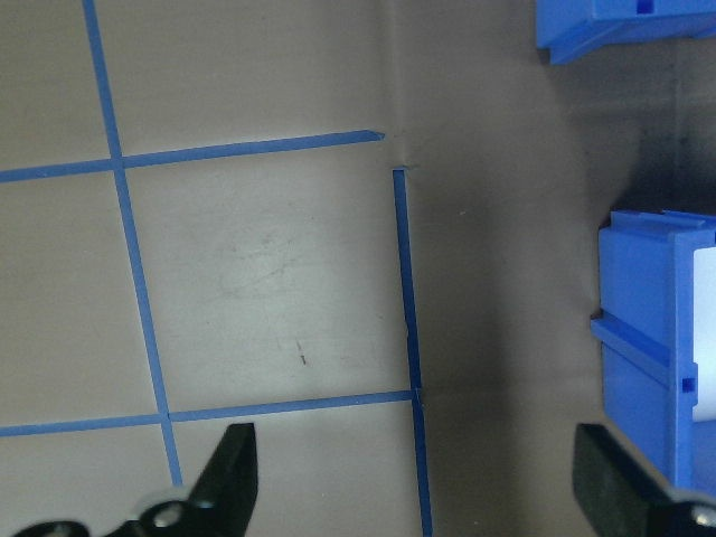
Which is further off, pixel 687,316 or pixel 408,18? pixel 408,18
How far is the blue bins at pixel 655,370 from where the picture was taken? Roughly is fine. 15 inches or so.
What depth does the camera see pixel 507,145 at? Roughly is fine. Close to 17 inches.
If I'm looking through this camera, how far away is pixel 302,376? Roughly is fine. Looks like 19 inches.
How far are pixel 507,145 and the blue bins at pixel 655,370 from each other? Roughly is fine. About 8 inches apart.
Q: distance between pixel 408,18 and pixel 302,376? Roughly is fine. Roughly 13 inches.
